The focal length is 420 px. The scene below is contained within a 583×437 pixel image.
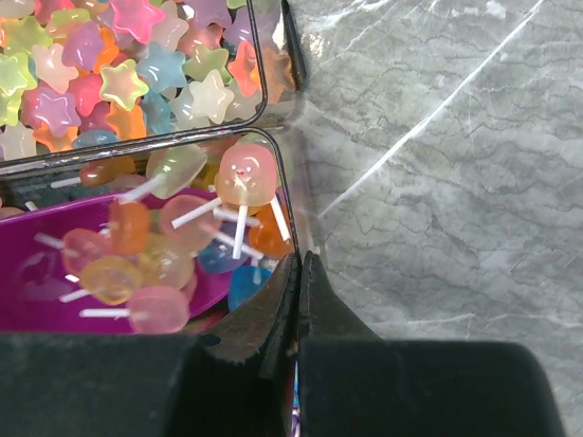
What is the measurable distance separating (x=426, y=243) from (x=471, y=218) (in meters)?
0.02

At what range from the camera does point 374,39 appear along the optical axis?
172mm

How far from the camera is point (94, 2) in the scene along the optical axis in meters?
0.18

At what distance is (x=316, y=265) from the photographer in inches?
5.15

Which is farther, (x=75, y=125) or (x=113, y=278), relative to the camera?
(x=75, y=125)

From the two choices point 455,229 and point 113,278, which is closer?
point 113,278

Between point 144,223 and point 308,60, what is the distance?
9.6 centimetres

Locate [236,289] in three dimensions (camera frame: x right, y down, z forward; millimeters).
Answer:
(-22, 29, 173)

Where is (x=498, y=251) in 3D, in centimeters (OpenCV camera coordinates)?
(9.4, 1.5, 18.3)

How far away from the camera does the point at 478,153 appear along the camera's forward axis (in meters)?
0.17

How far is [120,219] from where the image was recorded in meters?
0.16

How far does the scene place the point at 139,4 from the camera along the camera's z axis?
175 mm

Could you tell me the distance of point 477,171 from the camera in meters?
0.18

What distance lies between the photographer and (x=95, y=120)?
191 millimetres

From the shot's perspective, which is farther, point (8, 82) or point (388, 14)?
point (8, 82)

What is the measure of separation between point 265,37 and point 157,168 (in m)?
0.07

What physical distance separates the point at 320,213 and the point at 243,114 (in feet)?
0.18

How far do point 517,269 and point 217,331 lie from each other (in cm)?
15.5

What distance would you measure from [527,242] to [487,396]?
0.17 meters

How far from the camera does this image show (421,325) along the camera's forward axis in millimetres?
199

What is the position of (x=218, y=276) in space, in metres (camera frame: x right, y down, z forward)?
(-0.030, 0.024, 0.176)
